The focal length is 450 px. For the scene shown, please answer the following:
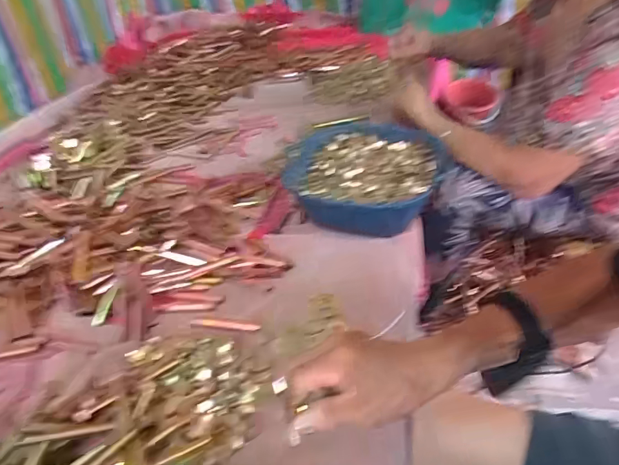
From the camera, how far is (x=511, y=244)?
39.95 inches

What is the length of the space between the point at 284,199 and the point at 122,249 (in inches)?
9.75

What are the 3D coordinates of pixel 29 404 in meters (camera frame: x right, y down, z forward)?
(-0.295, 0.181, 0.472)

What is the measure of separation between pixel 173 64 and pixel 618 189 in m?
1.063

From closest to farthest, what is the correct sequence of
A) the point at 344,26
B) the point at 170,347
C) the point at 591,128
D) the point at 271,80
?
the point at 170,347, the point at 591,128, the point at 271,80, the point at 344,26

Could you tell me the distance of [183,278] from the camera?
0.577 m

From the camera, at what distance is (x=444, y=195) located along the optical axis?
2.396ft

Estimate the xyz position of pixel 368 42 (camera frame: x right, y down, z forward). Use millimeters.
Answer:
(173, -557, 1313)

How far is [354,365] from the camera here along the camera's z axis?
369 mm

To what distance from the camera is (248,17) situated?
138.3cm

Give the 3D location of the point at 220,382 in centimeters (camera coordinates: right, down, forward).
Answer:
(-9.0, 15.2, 45.3)

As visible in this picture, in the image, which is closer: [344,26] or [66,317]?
[66,317]

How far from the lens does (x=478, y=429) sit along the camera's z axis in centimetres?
49.7

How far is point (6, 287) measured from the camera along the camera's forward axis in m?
0.589

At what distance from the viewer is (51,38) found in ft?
3.787

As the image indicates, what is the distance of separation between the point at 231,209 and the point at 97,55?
34.79 inches

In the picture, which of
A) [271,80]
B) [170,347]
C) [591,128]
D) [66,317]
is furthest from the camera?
[271,80]

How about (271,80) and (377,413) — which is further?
(271,80)

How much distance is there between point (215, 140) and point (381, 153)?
37.2 centimetres

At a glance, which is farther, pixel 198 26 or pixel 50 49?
pixel 198 26

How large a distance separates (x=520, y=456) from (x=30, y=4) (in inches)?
52.41

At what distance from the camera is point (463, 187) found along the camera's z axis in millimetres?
732

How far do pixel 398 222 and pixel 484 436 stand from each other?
281mm
